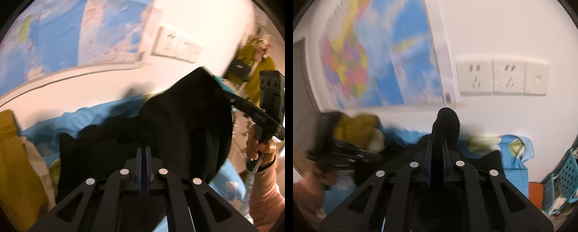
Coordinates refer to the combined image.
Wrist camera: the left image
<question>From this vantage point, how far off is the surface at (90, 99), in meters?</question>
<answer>Its depth is about 0.242 meters.</answer>
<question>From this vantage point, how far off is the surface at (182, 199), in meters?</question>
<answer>Its depth is about 0.046 meters.</answer>
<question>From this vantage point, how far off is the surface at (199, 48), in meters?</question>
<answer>Its depth is about 0.313 meters.</answer>
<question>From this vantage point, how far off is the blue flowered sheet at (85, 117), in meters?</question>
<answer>Its depth is about 0.243 meters.</answer>
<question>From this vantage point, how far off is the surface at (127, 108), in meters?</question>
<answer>Its depth is about 0.324 meters.</answer>
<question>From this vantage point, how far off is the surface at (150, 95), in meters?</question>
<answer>Its depth is about 0.374 meters.</answer>
